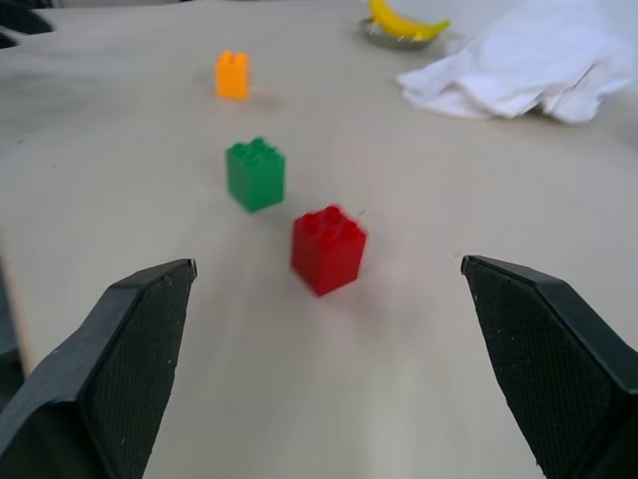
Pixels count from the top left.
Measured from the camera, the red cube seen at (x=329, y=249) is 0.210 metres away.
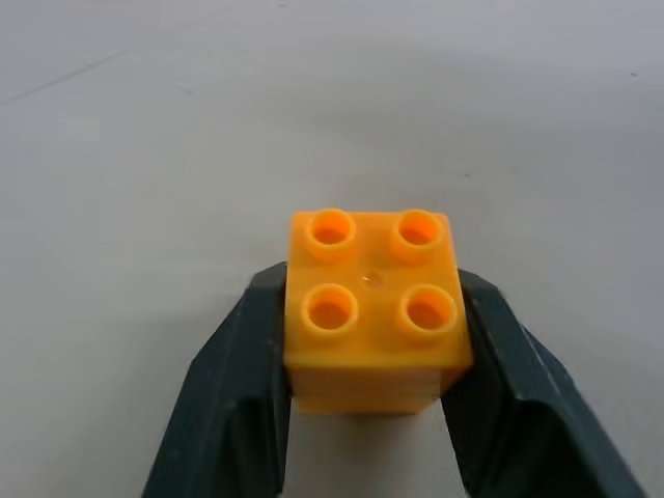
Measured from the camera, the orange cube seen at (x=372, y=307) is 0.072 metres away.
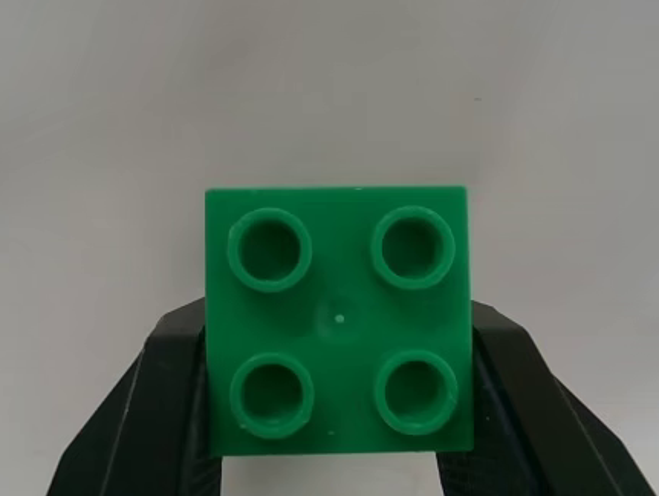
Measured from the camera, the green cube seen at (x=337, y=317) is 0.074 metres away.
